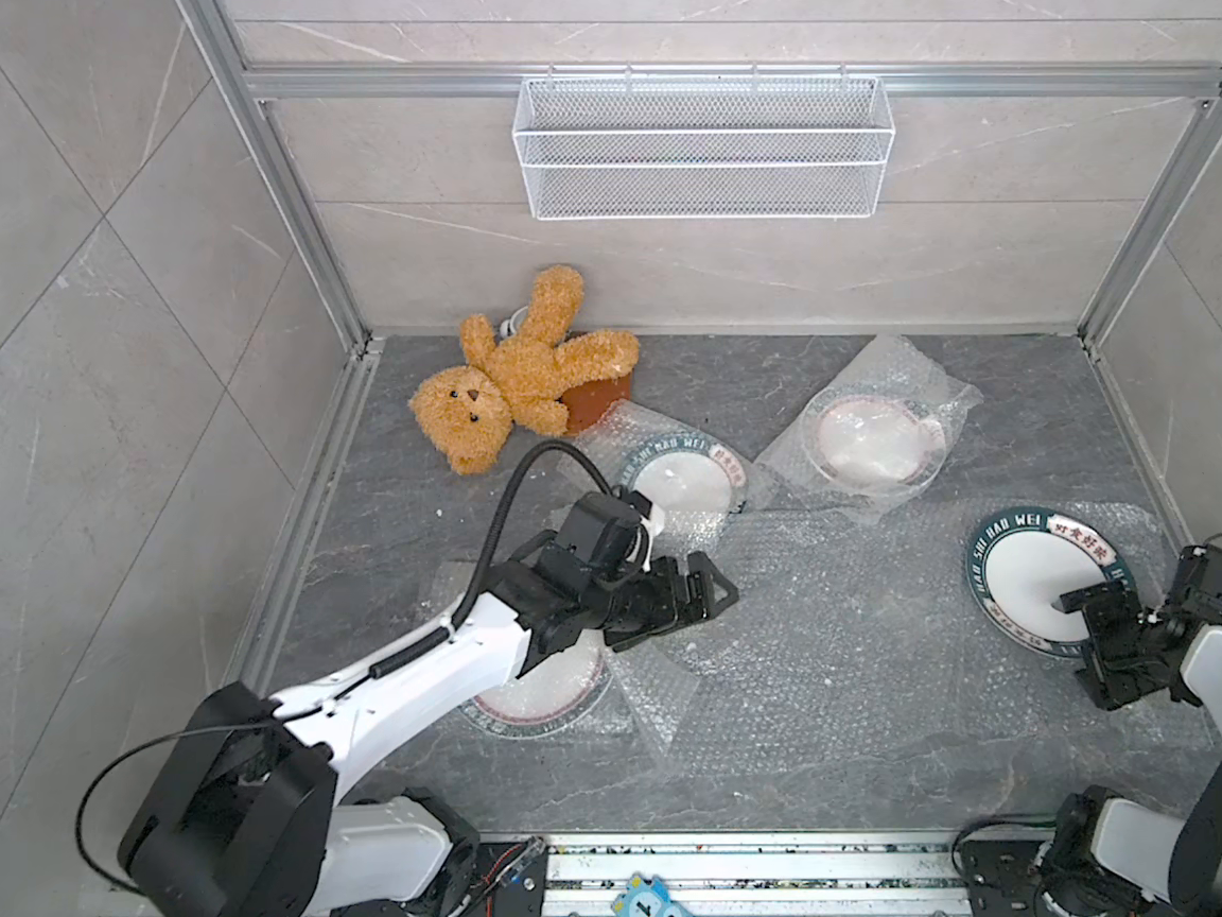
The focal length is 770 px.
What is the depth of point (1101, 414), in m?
1.14
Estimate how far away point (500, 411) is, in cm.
103.6
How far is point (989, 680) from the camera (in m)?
0.88
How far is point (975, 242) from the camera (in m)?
1.14
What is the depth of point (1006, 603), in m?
0.95
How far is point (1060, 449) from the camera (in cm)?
109.4
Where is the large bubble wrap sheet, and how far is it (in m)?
(861, 641), 0.906 m
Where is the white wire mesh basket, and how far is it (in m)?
(609, 156), 0.957 m
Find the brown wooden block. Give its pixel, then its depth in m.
(586, 402), 1.101 m
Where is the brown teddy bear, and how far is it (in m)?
(468, 415), 1.023 m
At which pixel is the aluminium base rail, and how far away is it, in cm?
(840, 914), 74.1 cm
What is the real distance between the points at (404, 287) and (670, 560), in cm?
70.5
